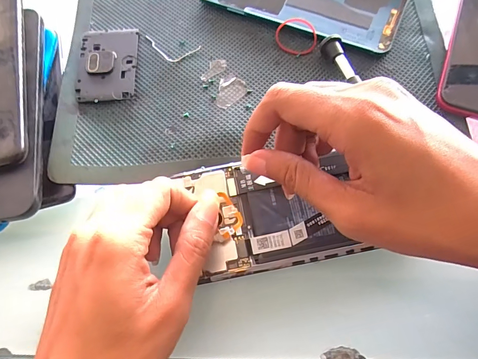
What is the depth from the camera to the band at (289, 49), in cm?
26.9
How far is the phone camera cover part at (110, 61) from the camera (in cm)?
27.1
